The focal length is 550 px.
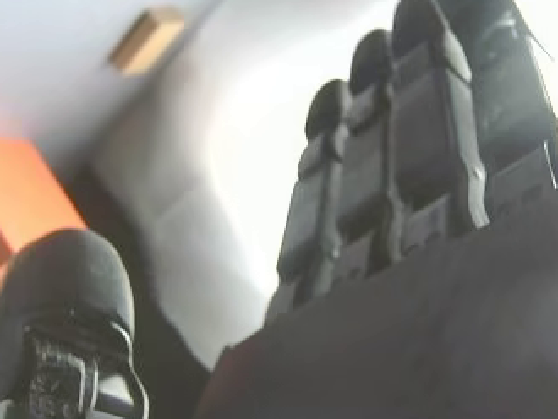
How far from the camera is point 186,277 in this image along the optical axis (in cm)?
71.4

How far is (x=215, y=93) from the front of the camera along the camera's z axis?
0.590 meters

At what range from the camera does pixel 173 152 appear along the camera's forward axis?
64.8 centimetres

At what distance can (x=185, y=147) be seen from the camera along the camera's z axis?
63.7cm

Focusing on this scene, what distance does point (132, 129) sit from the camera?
660 mm

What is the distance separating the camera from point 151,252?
28.51 inches

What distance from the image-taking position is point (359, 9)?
0.493m

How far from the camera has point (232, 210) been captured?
2.124ft
